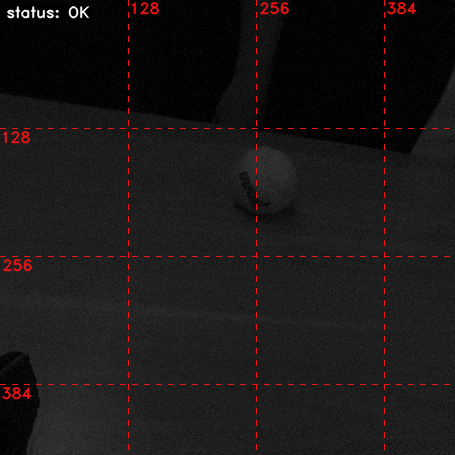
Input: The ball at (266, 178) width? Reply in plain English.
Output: Approximately 6.1 cm.
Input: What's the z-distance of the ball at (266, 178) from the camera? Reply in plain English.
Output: Its depth is about 41.2 cm.
